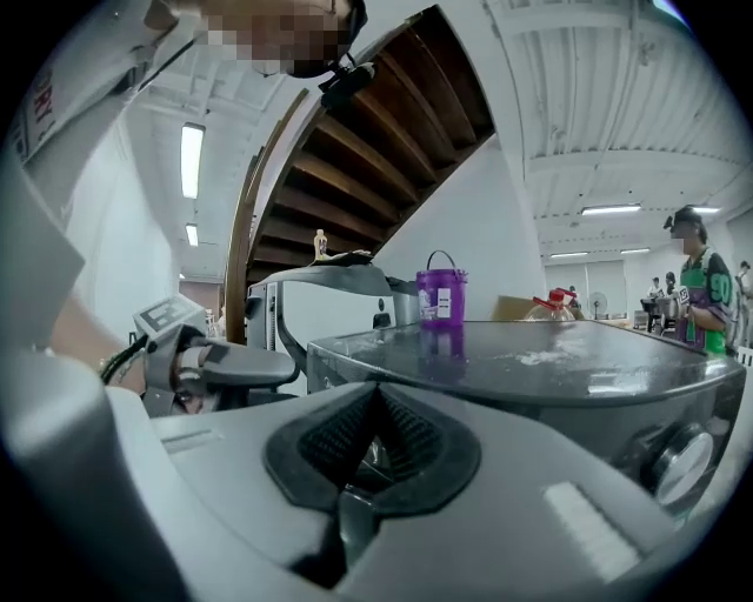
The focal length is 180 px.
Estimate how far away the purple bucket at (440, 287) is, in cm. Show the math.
True size ≈ 13.4 cm
Opposite edges: (419, 289), (464, 289)
Size in the image = 464 - 419 = 45 px
Distance = focal length · true size / size in the image = 180 · 13.4 / 45 = 53.6 cm
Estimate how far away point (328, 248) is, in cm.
162.6
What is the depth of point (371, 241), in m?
1.90
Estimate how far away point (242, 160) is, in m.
1.44
